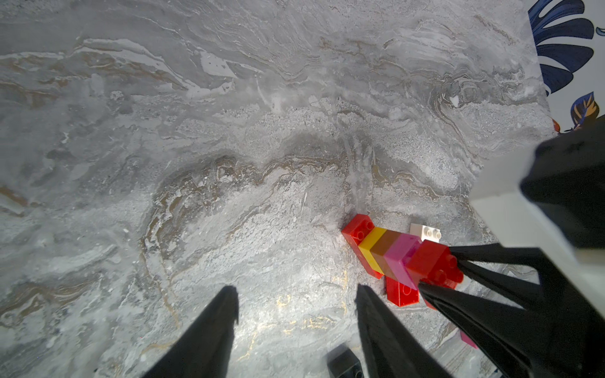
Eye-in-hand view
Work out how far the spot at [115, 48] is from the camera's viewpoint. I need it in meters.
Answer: 0.181m.
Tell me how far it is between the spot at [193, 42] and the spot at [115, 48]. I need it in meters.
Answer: 0.063m.
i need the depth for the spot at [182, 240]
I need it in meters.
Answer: 0.190m.
